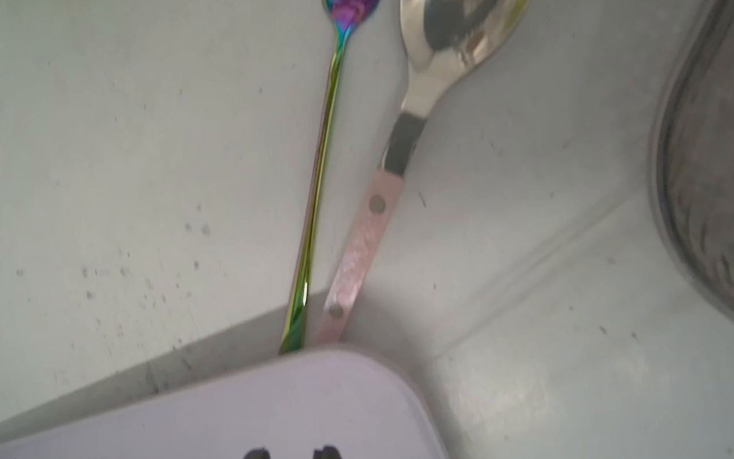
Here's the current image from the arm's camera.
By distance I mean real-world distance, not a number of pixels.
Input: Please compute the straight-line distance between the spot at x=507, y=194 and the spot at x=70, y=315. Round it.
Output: 25 centimetres
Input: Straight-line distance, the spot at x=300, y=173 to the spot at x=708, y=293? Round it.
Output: 14 centimetres
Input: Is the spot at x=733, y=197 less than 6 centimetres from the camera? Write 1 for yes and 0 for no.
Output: 0
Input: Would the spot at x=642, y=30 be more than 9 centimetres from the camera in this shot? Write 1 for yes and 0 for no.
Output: 1
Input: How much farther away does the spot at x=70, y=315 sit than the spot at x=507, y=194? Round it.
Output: 5 centimetres
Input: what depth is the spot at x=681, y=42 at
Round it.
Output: 14 centimetres
